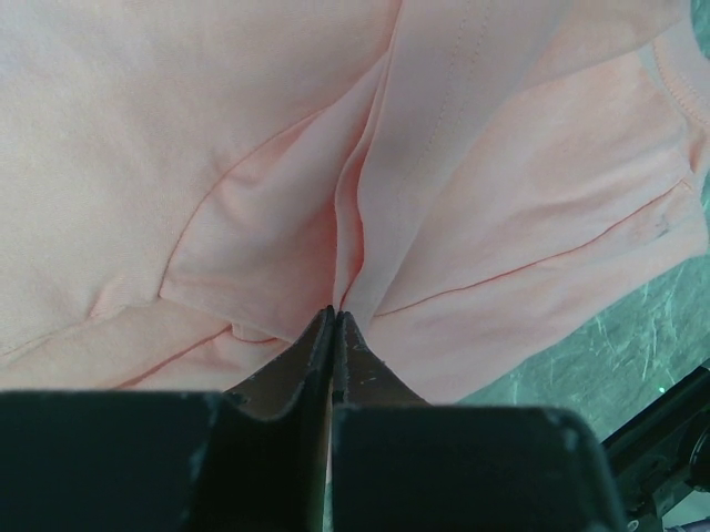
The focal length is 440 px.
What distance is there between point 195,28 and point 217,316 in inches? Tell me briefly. The distance separating point 195,28 and point 217,316 is roughly 3.9 inches.
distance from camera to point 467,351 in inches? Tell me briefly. The camera sees point 467,351 at a depth of 8.0 inches.
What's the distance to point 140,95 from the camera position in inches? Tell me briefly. The camera sees point 140,95 at a depth of 5.5 inches.
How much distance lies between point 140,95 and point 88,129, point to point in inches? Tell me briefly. Between point 140,95 and point 88,129, the distance is 0.8 inches.
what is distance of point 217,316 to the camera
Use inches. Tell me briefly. Looking through the camera, point 217,316 is about 6.3 inches away.
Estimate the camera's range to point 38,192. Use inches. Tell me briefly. In camera coordinates, point 38,192 has a depth of 5.4 inches.
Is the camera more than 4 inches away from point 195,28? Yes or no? yes
